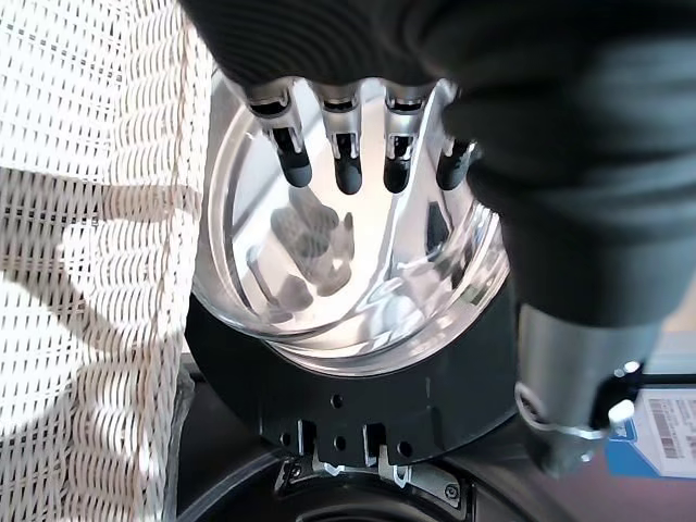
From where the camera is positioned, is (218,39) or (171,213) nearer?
(218,39)

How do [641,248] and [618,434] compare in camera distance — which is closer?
[641,248]

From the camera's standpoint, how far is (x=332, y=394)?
264mm

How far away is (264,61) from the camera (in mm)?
76

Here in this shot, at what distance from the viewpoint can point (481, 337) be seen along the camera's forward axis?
0.222 m

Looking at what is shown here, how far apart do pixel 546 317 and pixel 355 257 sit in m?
0.183

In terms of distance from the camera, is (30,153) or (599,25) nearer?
(599,25)

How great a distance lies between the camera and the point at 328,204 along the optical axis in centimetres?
25.5

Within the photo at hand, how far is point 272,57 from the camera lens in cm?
7.5

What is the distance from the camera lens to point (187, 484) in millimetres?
328

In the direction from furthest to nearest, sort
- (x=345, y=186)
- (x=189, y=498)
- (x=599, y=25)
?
1. (x=189, y=498)
2. (x=345, y=186)
3. (x=599, y=25)

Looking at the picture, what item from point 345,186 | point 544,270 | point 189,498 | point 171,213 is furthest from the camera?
point 189,498

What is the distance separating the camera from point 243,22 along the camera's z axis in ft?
0.227

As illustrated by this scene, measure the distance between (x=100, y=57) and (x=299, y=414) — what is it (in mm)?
286

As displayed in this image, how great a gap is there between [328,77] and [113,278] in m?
0.202

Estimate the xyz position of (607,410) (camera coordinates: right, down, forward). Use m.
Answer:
(0.052, 0.027, 0.070)

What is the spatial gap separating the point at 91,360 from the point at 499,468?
0.891 ft

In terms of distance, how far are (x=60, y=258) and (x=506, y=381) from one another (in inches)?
11.09

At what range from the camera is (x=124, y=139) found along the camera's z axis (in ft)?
0.724

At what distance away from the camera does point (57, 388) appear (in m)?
0.201

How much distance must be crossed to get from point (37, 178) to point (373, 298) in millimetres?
212

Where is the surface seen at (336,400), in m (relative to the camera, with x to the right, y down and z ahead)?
(-0.015, 0.095, 0.267)

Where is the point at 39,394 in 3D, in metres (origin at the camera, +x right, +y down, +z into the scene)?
(-0.181, 0.066, 0.194)
